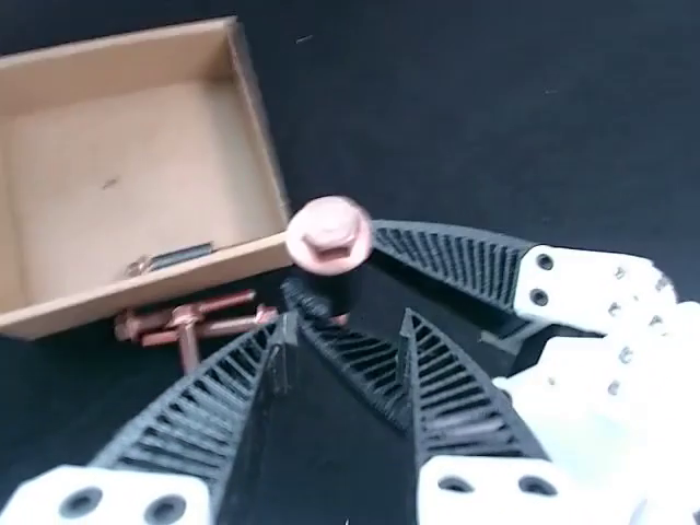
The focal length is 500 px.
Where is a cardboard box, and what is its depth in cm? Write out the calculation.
Pixel: (137, 153)
Edge pixels: (97, 40), (150, 302)
Size in pixels = √((150 − 97)² + (302 − 40)²) = 267 px
Real size ≈ 15.7 cm
Depth = focal length × real size / size in pixels = 500 × 15.7 / 267 = 29.4 cm
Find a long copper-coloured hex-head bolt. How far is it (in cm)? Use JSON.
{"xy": [129, 325], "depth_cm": 26.2}
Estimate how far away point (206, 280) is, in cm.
27.2
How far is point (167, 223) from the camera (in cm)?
29.9
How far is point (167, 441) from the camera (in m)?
0.08
